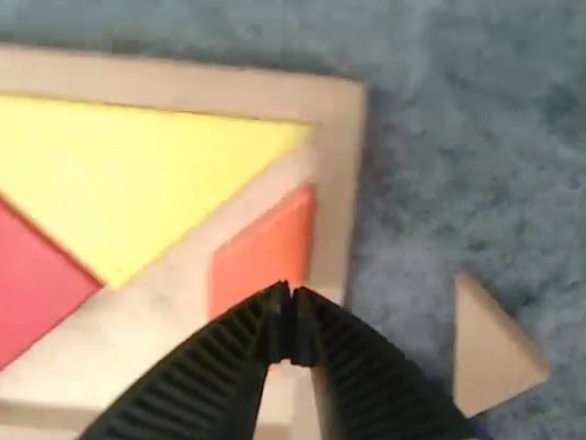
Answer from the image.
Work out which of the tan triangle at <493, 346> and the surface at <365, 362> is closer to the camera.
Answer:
surface at <365, 362>
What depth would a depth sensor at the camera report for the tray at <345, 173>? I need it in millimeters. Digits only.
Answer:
120
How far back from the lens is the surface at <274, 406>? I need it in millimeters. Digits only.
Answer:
159
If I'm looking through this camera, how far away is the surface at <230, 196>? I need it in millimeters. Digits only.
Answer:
123
